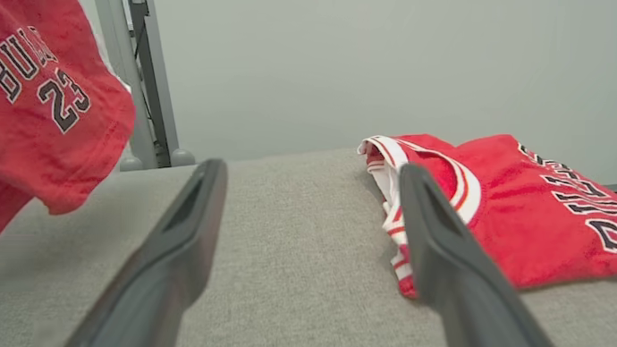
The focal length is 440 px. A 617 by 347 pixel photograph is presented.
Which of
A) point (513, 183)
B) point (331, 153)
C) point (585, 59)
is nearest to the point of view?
point (513, 183)

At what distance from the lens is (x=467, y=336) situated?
0.071 metres

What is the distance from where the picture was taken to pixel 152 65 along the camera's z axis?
697mm

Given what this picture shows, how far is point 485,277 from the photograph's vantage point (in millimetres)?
75

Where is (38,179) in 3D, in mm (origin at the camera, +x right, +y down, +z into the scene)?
(-156, 3, 254)

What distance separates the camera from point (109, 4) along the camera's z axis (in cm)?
63.9

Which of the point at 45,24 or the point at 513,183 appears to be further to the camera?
the point at 513,183

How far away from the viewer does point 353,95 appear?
752 millimetres

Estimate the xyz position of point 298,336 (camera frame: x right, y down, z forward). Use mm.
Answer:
(-6, 90, 247)

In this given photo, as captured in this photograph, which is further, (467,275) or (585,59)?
(585,59)

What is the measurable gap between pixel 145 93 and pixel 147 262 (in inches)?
27.66

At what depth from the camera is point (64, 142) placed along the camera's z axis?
0.269 m

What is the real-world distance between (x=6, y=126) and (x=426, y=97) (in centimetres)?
65.5

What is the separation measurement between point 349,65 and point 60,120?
532 millimetres

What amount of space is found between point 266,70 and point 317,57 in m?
0.088

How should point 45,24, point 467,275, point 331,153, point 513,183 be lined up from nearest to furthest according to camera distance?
point 467,275, point 45,24, point 513,183, point 331,153

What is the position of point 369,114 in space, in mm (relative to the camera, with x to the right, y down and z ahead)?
(109, -105, 772)

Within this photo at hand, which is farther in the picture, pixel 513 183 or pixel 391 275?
pixel 513 183

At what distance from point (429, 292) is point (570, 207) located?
286 millimetres

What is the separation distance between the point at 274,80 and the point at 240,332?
534 mm

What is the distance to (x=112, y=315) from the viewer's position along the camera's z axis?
6.7 cm

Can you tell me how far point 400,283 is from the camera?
273 millimetres

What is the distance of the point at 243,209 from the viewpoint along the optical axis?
1.196ft
